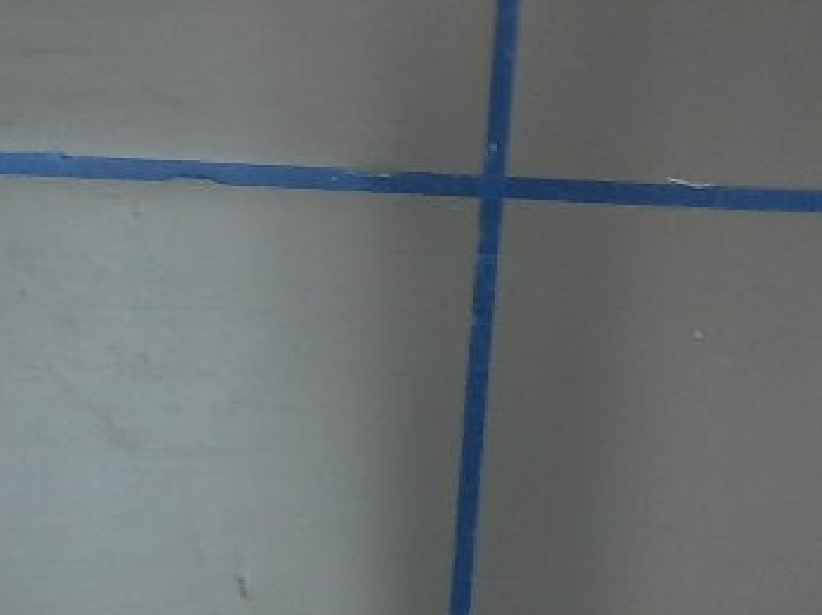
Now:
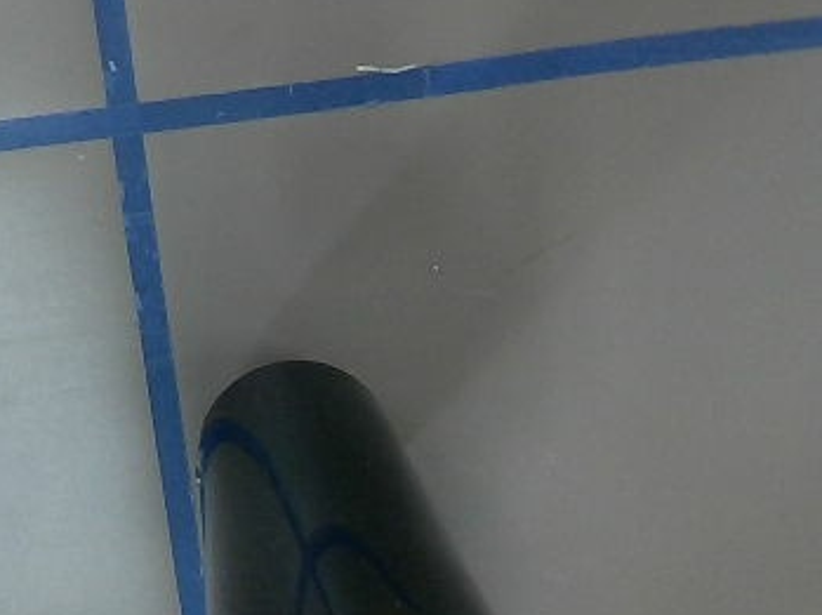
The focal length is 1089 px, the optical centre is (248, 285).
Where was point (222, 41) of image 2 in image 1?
[576, 143]
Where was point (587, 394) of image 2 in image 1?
[792, 451]
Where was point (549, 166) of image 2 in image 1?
[797, 275]
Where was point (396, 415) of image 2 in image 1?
[645, 440]
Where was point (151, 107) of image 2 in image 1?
[514, 180]
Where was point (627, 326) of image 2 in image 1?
out of view
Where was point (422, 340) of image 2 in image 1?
[676, 387]
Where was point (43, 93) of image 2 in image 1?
[440, 158]
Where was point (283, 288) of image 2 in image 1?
[581, 329]
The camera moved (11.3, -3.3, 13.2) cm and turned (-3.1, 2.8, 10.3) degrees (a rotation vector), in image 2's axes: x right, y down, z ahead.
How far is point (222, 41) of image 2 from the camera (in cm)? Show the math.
Match in image 1: (576, 143)
Lens distortion: small
With the camera's turn undone = (576, 143) rotated by (3.1, -2.8, -10.3) degrees = (486, 33)
Disparity in x = 486 - 222 = 264 px
Pixels from centre = 486 - 248 = 238 px
Depth = (focal length * move right - pixels from centre * move ahead) / disparity = (1089 * 11.3 - 238 * 13.2) / 264 = (12305.7 - 3141.6) / 264 = 9164.1 / 264 = 34.7 cm
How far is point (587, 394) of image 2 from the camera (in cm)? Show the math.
Match in image 1: (792, 451)
Lens distortion: small
With the camera's turn undone = (792, 451) rotated by (3.1, -2.8, -10.3) degrees = (740, 296)
Disparity in x = 740 - 587 = 153 px
Pixels from centre = 740 - 248 = 492 px
Depth = (focal length * move right - pixels from centre * move ahead) / disparity = (1089 * 11.3 - 492 * 13.2) / 153 = (12305.7 - 6494.4) / 153 = 5811.3 / 153 = 38.0 cm
